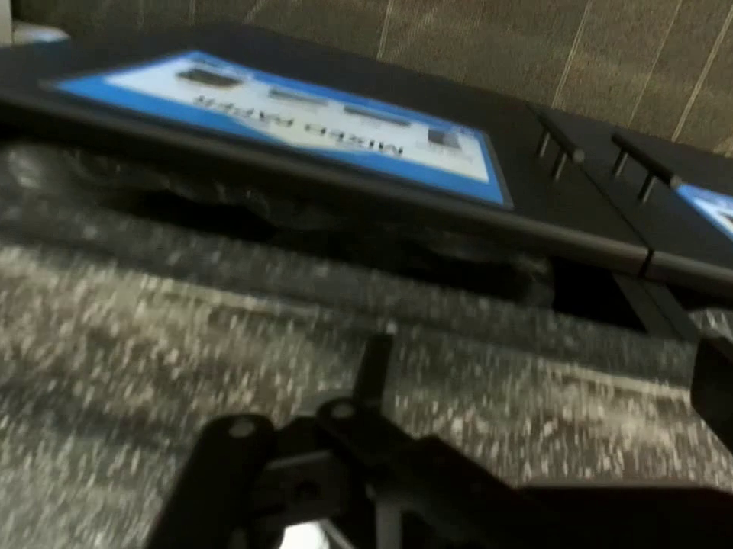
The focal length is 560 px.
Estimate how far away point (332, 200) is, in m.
0.342
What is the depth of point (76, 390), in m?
0.184
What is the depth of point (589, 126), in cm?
83.5
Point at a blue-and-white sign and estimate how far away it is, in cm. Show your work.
Location: (191, 88)
Edge pixels: (117, 69), (496, 166)
Size in pixels = sqrt((496 - 117)^2 + (166 - 69)^2) = 391 px
True size: about 28.6 cm
Distance = focal length * true size / size in pixels = 560 * 28.6 / 391 = 41.0 cm
